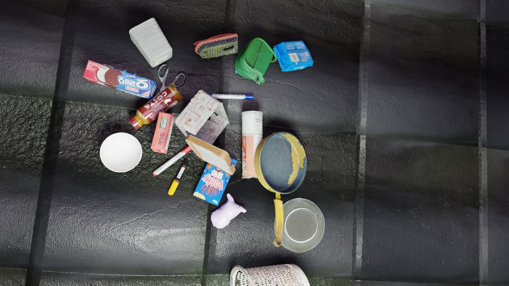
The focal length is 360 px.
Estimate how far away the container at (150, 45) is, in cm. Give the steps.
Endpoints: (140, 23), (162, 62)
Physical span ≈ 14.3 cm
Apparent span = √((162 − 140)² + (62 − 23)²) = 45 px
Distance from the camera = focal length × physical span ÷ apparent span = 360 × 14.3 ÷ 45 = 114.4 cm
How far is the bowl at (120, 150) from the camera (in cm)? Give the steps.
Endpoints: (99, 152), (142, 152)
Physical span ≈ 13.0 cm
Apparent span = 142 − 99 = 43 px
Distance from the camera = focal length × physical span ÷ apparent span = 360 × 13.0 ÷ 43 = 108.8 cm
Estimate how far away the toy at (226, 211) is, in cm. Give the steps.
Endpoints: (236, 203), (213, 226)
Physical span ≈ 10.3 cm
Apparent span = √((236 − 213)² + (226 − 203)²) = 33 px
Distance from the camera = focal length × physical span ÷ apparent span = 360 × 10.3 ÷ 33 = 112.4 cm
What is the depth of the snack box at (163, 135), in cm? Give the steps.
Endpoints: (167, 112), (157, 152)
Physical span ≈ 12.4 cm
Apparent span = √((167 − 157)² + (152 − 112)²) = 41 px
Distance from the camera = focal length × physical span ÷ apparent span = 360 × 12.4 ÷ 41 = 108.9 cm
